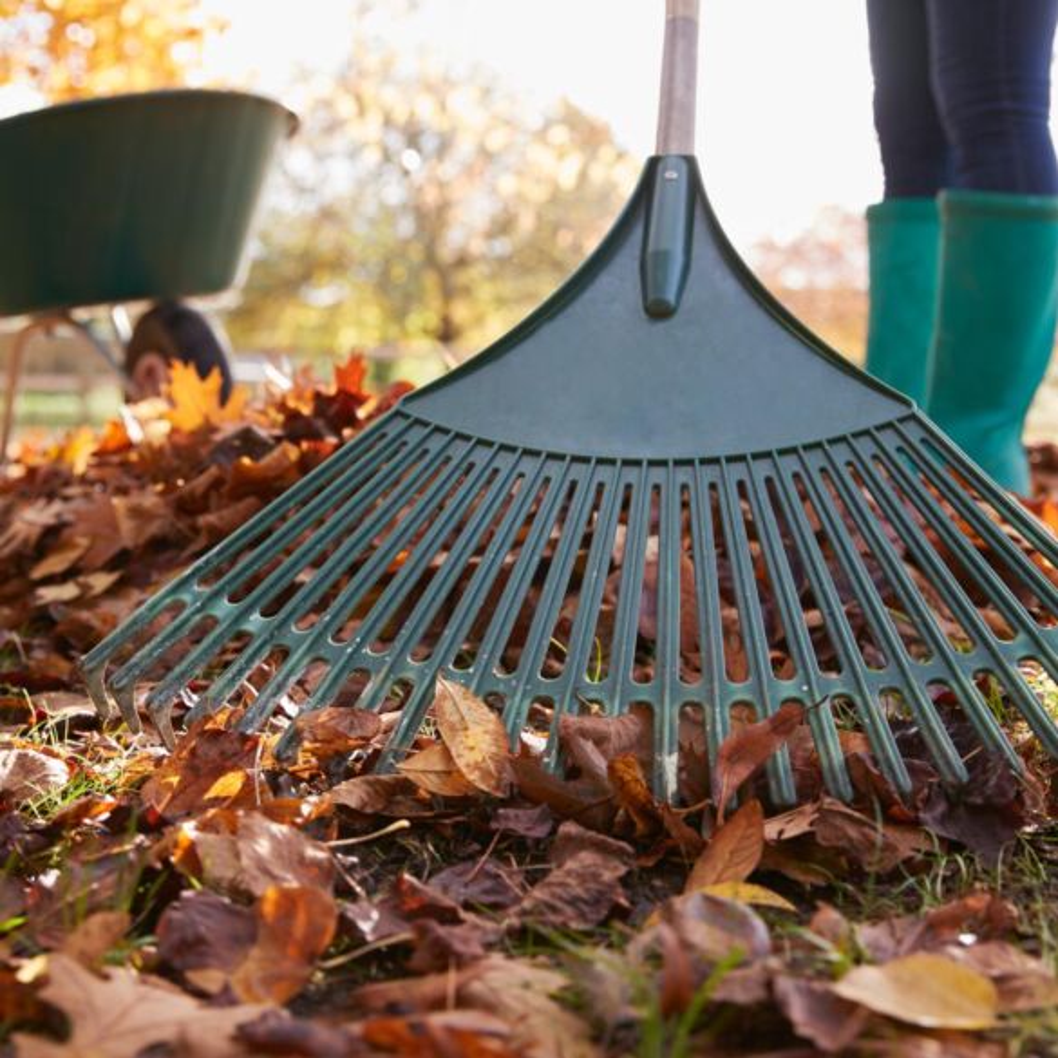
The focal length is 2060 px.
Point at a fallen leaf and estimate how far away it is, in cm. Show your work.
Location: (925, 991)
Edge pixels: (840, 981), (997, 1002)
Size in pixels = sqrt((997 - 840)^2 + (1002 - 981)^2) = 158 px
Physical size ≈ 7.9 cm
Depth = focal length * physical size / size in pixels = 2060 * 7.9 / 158 = 103.0 cm
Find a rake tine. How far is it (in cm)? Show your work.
Location: (753, 626)
Edge pixels: (724, 460), (785, 803)
Size in pixels = sqrt((785 - 724)^2 + (803 - 460)^2) = 348 px
Physical size ≈ 22.2 cm
Depth = focal length * physical size / size in pixels = 2060 * 22.2 / 348 = 131.4 cm
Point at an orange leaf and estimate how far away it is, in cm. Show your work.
Location: (472, 736)
Edge pixels: (442, 680), (503, 793)
Size in pixels = sqrt((503 - 442)^2 + (793 - 680)^2) = 128 px
Physical size ≈ 7.8 cm
Depth = focal length * physical size / size in pixels = 2060 * 7.8 / 128 = 125.5 cm
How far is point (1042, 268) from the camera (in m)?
1.67
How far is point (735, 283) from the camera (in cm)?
145.2
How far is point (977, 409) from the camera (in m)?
1.72
